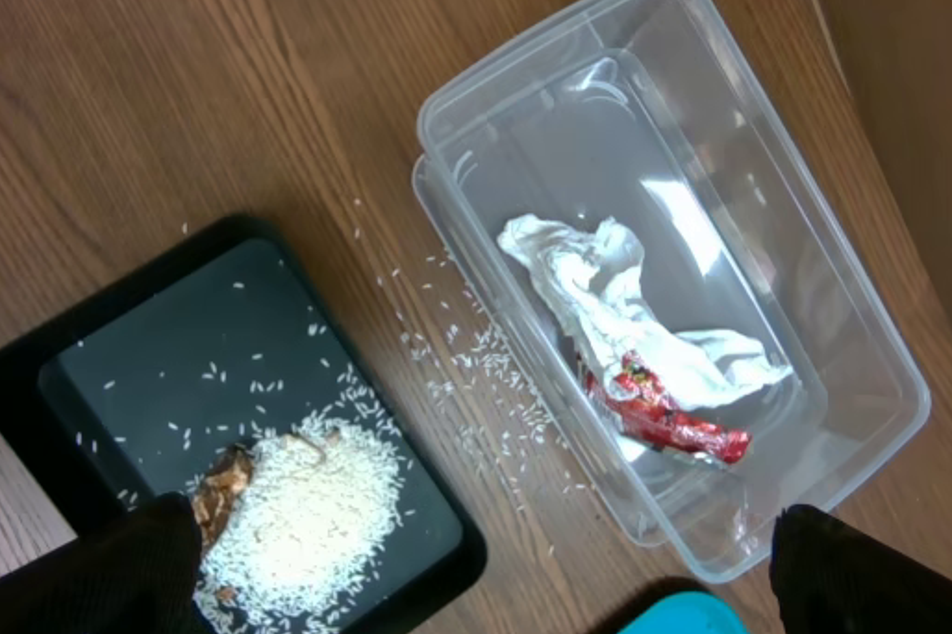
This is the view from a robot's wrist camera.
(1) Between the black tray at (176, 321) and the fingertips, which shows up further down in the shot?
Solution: the fingertips
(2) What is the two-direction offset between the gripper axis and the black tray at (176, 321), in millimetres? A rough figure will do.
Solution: left by 198 millimetres, down by 97 millimetres
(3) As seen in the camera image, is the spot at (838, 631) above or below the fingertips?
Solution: below
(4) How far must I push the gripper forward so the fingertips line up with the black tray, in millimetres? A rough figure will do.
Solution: 266 millimetres
